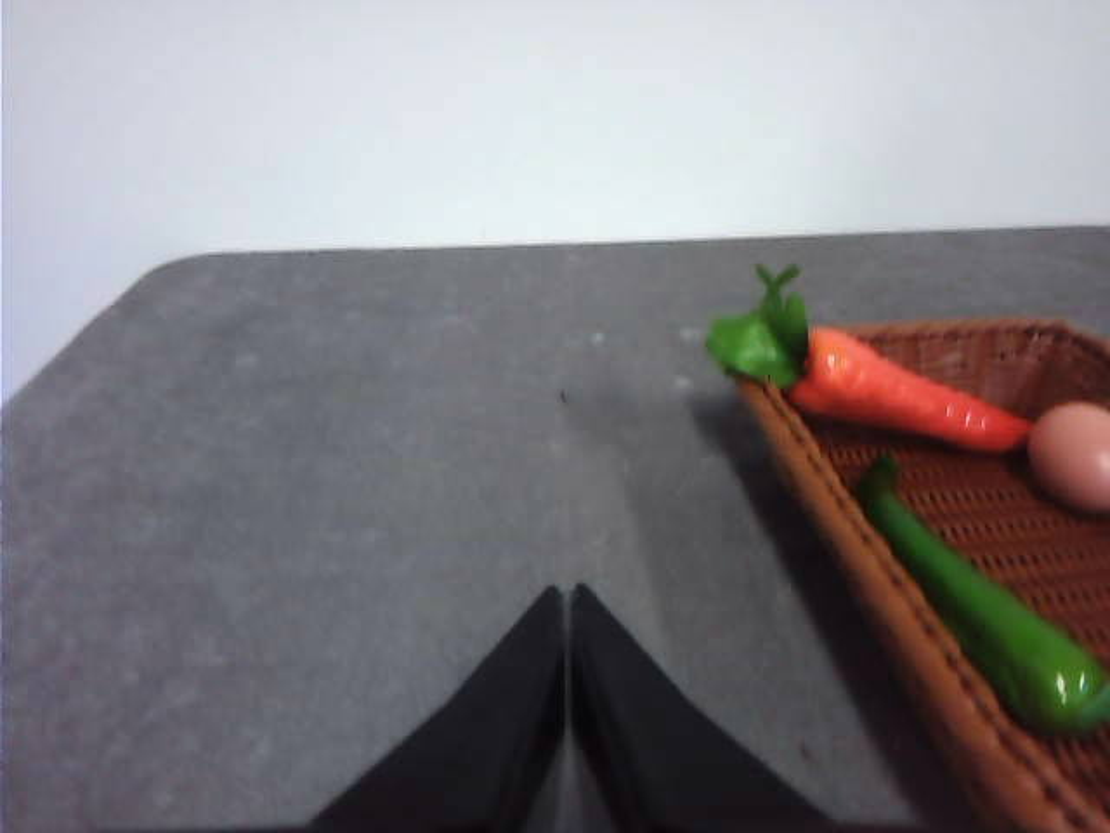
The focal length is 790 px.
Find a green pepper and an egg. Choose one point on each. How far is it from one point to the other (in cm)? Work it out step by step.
Green pepper: pixel (1046, 677), depth ≈ 25.5 cm
Egg: pixel (1069, 438), depth ≈ 35.8 cm
Gap in the image plane ≈ 10.4 cm
Depth gap = 35.8 - 25.5 = 10.3 cm
Straight-line distance = √(gap in the image plane² + depth gap²) = √(10.4² + 10.3²) = 14.6 cm
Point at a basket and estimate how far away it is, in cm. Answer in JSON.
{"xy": [1024, 780], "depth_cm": 19.8}
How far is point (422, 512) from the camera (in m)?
0.40
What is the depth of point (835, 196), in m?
0.74
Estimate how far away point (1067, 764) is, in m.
0.26
